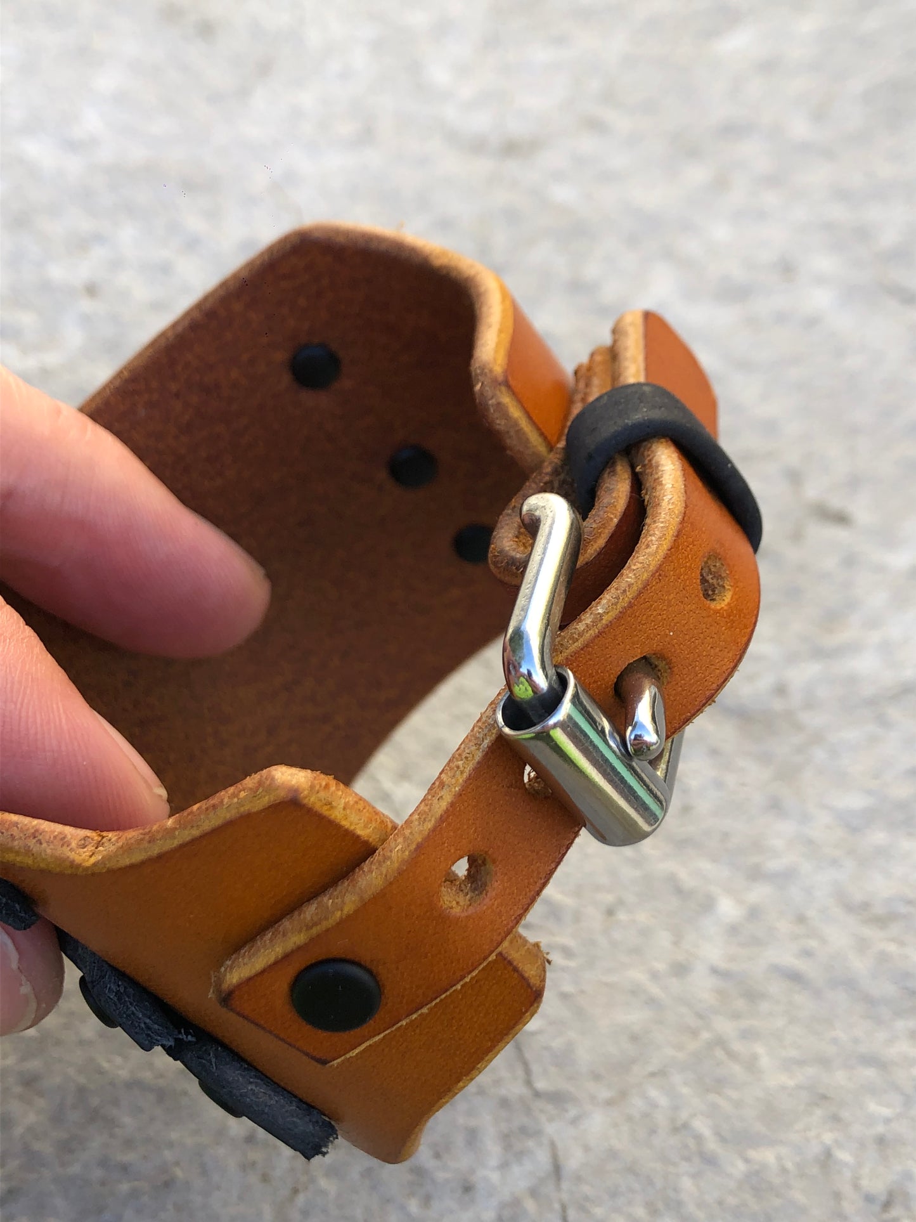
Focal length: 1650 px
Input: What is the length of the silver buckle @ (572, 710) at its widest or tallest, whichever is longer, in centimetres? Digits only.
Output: 3.2
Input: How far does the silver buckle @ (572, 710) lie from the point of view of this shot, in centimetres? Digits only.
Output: 14.5
